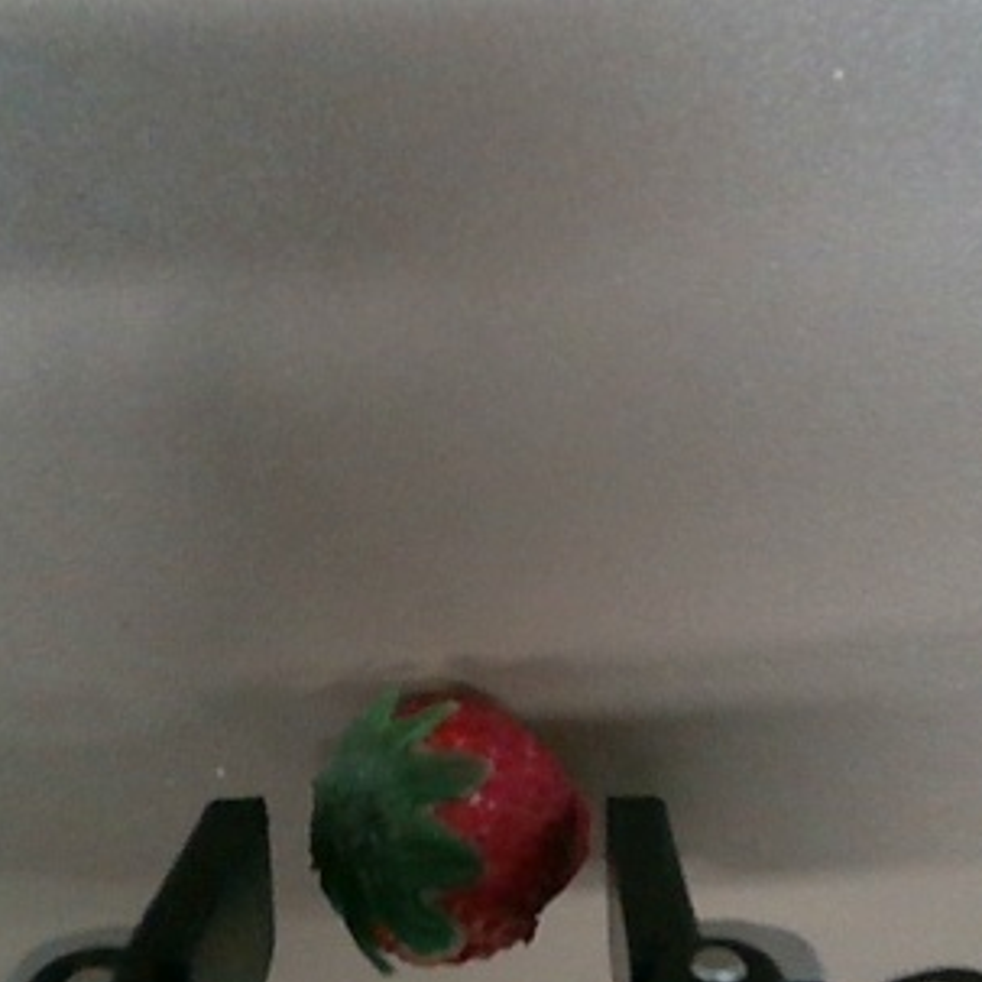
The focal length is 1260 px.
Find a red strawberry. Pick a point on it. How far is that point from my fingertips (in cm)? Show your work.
Where the fingertips would meet: at (437, 870), depth ≈ 16.4 cm
Red strawberry: at (452, 828), depth ≈ 14.8 cm
Forward = object depth − fingertip depth = 14.8 − 16.4 = -1.6 cm
Right of the fingertips ≈ 0.3 cm
Down from the fingertips ≈ -1.1 cm
Total distance = √(forward² + right² + down²) = √((-1.6)² + 0.3² + (-1.1)²) = 2.0 cm
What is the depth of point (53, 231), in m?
0.140
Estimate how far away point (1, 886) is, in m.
0.172
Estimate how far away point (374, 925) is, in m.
0.151
